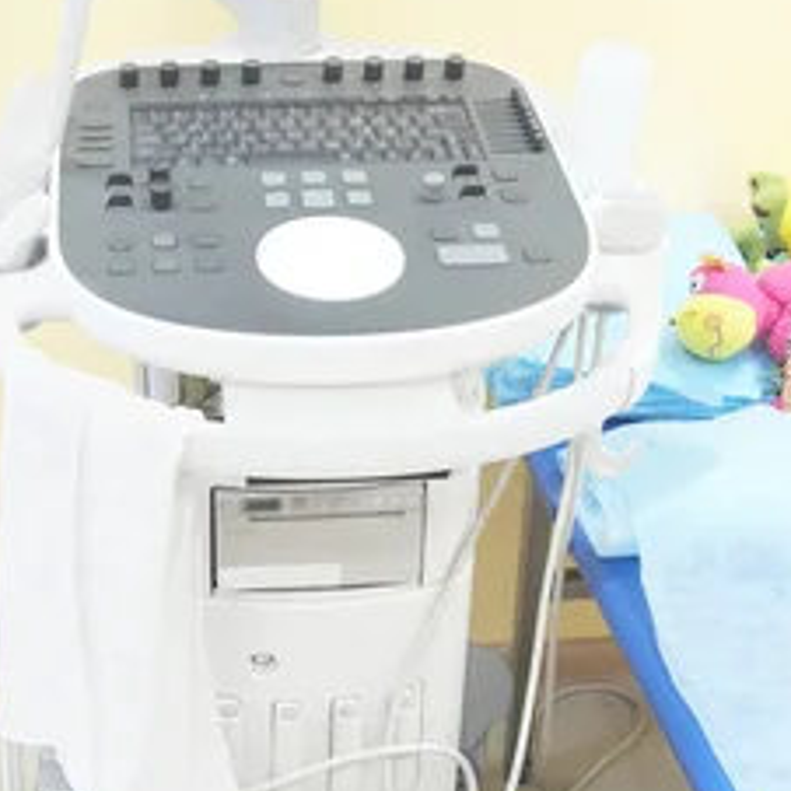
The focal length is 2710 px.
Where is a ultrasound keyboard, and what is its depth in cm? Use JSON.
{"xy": [316, 159], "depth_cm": 211.1}
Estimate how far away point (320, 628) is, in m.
2.201
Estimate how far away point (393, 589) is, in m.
2.204
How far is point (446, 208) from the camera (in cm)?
205.3
